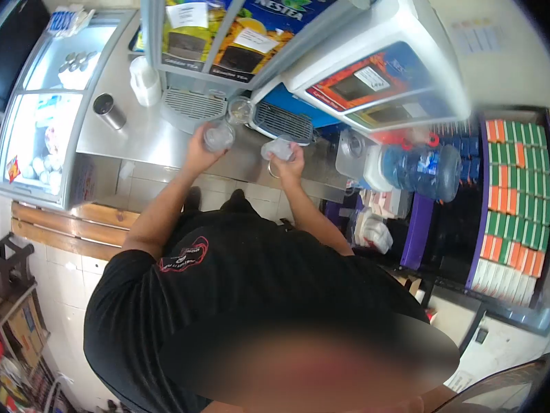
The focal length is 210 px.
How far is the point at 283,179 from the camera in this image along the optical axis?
628 millimetres

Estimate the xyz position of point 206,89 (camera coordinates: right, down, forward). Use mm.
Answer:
(-223, -394, 605)

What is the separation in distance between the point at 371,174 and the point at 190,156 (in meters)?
0.832

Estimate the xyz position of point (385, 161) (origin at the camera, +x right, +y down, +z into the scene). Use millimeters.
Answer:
(541, -220, 915)

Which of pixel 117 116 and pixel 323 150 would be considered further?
pixel 323 150

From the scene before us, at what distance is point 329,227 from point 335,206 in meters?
1.102

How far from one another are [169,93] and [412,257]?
1439 millimetres

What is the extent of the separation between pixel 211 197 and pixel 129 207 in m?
0.629

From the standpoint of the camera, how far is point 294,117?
0.761m

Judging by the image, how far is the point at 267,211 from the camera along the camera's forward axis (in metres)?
1.725

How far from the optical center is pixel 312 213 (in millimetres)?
577

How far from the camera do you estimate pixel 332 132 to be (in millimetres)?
905

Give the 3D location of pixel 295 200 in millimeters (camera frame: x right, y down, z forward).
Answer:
(57, -18, 607)

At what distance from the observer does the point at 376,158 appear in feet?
3.104

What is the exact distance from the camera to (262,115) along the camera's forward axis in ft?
2.304

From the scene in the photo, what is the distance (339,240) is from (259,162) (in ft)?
1.759

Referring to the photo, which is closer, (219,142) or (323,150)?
(219,142)

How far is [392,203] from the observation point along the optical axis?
1.216m

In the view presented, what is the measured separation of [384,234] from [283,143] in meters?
1.034

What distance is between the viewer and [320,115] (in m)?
0.754
